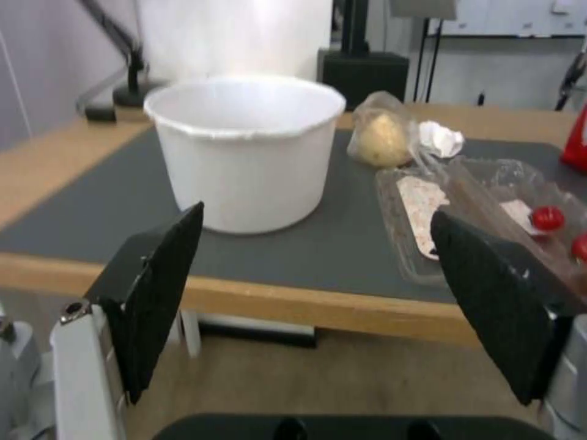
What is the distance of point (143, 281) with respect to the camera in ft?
0.274

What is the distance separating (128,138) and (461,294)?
1.869 feet

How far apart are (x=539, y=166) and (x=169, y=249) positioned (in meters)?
0.579

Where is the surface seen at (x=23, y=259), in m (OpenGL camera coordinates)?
(-0.251, -0.028, -0.277)

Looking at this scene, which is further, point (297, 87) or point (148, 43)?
point (148, 43)

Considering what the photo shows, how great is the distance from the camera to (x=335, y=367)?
3.946 ft

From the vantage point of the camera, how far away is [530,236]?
1.018 feet

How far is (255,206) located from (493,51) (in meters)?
3.662

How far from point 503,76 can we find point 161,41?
11.452 ft

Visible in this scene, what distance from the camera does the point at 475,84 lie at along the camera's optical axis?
3131 mm

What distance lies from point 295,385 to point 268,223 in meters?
0.953

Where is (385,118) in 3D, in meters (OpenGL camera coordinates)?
(0.143, 0.116, -0.454)

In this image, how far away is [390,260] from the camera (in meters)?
0.292

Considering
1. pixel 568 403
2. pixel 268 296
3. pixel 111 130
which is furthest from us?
pixel 111 130

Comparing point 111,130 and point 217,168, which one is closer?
point 217,168

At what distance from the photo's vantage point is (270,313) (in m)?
0.265

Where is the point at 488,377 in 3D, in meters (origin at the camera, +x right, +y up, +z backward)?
(0.793, -0.476, -1.181)

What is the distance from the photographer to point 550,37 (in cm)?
279.2

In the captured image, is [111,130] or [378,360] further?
[378,360]

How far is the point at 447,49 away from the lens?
3025 mm

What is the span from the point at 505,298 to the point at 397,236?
0.240 metres

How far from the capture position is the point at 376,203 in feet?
1.227

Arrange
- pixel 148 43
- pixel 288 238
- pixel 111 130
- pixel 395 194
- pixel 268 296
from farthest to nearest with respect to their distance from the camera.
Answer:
1. pixel 148 43
2. pixel 111 130
3. pixel 395 194
4. pixel 288 238
5. pixel 268 296
